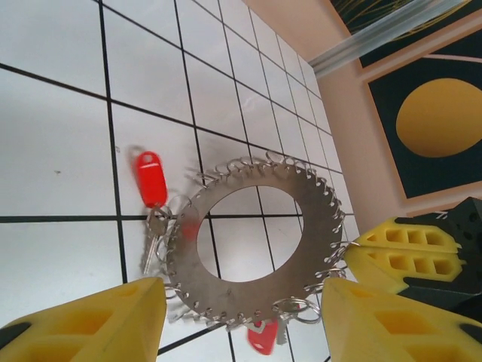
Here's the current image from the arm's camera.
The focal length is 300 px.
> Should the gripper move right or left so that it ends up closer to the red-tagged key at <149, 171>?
left
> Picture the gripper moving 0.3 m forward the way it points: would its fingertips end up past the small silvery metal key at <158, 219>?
yes
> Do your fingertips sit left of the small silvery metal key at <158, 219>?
no
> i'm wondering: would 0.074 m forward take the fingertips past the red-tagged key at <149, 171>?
no
